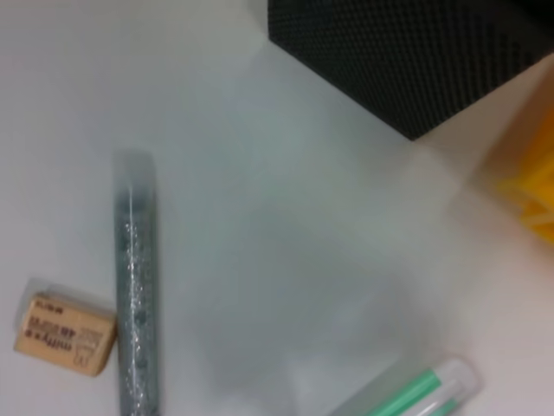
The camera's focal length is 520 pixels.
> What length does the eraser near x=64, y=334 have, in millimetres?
34 millimetres
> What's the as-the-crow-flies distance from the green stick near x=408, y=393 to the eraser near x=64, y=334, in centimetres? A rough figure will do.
13 centimetres
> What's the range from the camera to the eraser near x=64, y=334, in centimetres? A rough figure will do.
19 centimetres
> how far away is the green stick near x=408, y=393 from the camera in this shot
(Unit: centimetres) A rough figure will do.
19 centimetres
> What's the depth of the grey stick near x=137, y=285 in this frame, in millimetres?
194 millimetres
